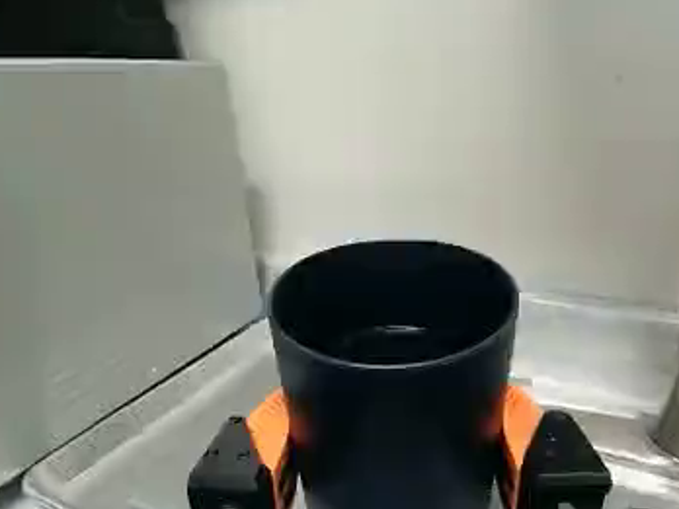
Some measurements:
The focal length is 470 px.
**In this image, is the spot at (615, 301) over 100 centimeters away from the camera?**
No

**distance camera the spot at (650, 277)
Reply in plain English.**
Roughly 42.7 centimeters from the viewpoint.

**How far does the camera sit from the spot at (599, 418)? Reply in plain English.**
Roughly 40.1 centimeters from the viewpoint.

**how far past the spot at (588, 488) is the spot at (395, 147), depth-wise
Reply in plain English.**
Estimated 41.8 centimeters.

